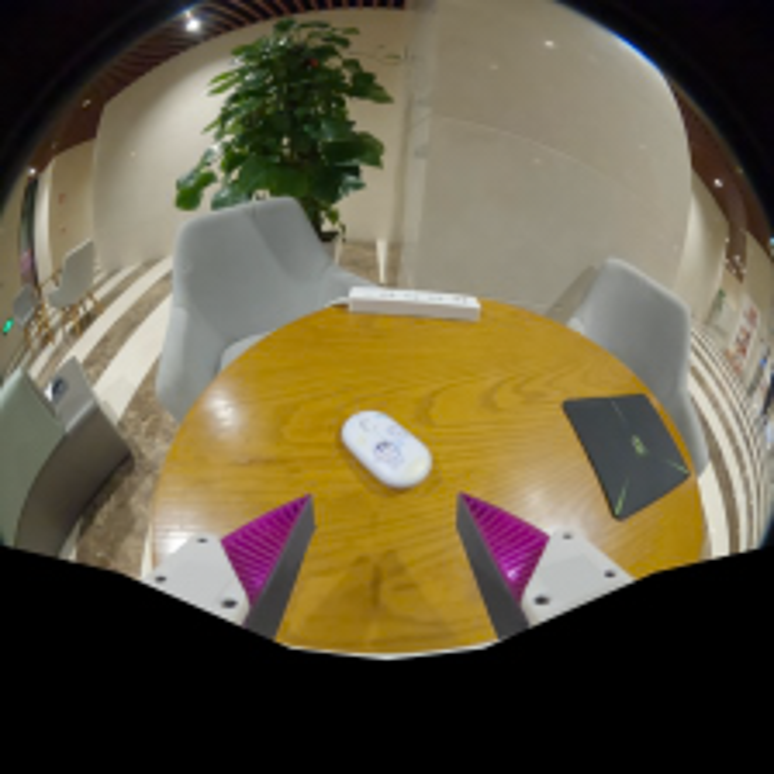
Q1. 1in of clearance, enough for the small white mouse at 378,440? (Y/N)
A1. N.

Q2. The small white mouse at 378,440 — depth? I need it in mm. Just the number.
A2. 305

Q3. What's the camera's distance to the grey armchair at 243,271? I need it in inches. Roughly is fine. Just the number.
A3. 35

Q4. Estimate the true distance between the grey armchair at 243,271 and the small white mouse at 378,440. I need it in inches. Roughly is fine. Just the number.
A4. 34

